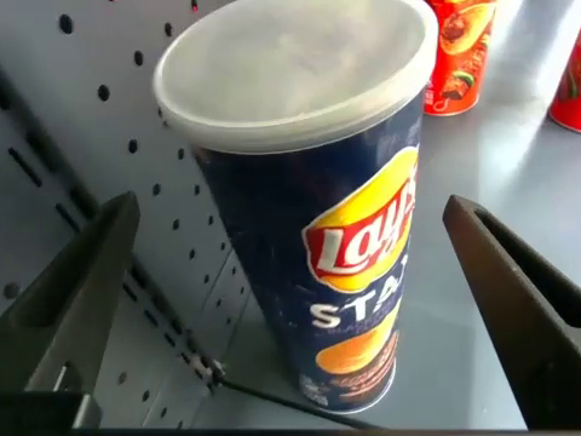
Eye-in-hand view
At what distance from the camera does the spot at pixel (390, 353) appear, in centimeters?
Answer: 20.1 cm
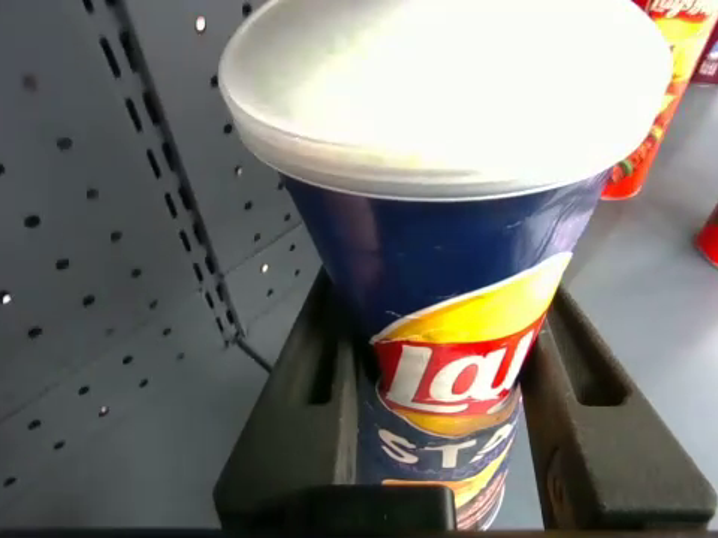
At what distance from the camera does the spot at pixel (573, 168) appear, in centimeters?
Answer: 6.1 cm
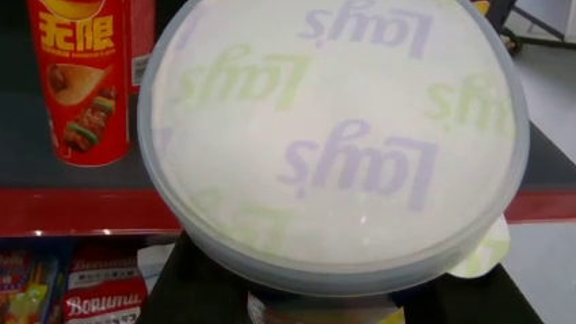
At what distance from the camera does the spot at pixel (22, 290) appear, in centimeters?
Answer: 69.0 cm
